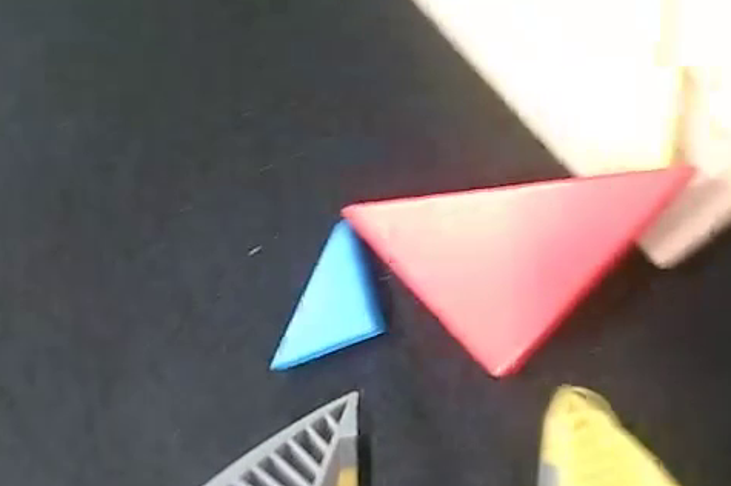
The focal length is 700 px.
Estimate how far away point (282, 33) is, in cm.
22.6
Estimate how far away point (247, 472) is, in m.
0.11
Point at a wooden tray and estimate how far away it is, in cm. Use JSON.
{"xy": [584, 51], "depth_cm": 18.4}
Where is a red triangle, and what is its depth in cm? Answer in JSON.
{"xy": [514, 251], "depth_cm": 17.5}
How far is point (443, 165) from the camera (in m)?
0.20
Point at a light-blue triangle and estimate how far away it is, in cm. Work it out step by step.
Position in the image: (334, 305)
Endpoints: (303, 292), (386, 331)
Span in pixels = √((386 - 303)² + (331 - 292)²) = 92 px
Actual span ≈ 2.6 cm
Distance from the camera = focal length · actual span / span in pixels = 700 · 2.6 / 92 = 19.8 cm
